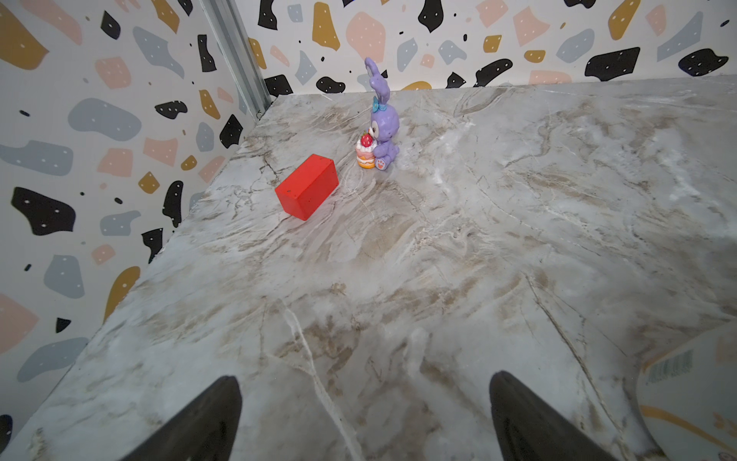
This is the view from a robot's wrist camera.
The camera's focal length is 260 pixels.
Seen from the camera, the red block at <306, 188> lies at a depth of 9.2 inches.
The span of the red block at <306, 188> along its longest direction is 2.5 inches.
